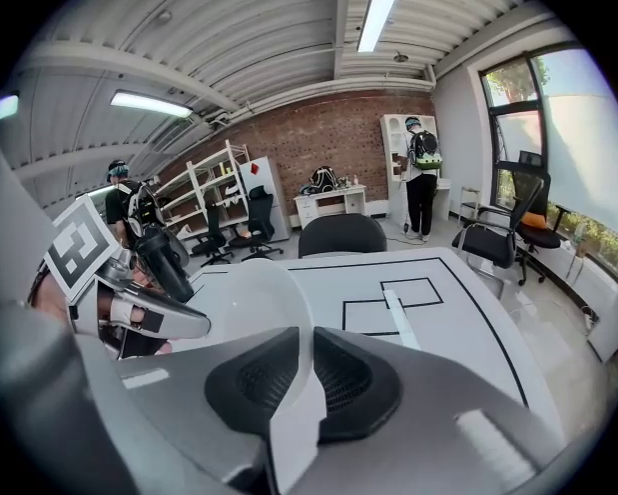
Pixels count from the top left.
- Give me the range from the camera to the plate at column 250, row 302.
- 0.14m
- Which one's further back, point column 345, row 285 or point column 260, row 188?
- Point column 260, row 188
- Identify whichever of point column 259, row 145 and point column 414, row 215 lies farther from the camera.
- Point column 259, row 145
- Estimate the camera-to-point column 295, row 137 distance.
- 2.46m
